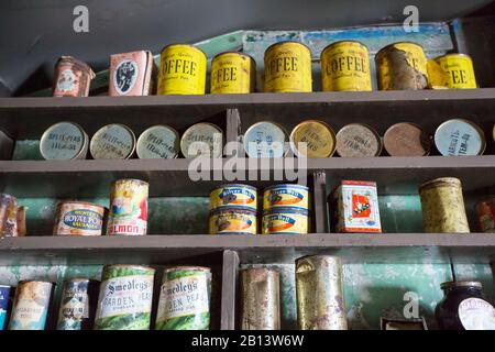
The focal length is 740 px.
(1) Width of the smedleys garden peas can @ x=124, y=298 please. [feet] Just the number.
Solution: 0.3
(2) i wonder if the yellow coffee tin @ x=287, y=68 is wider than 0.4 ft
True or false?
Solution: False
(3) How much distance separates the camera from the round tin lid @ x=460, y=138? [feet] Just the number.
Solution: 4.2
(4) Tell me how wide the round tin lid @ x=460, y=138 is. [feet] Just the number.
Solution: 0.3
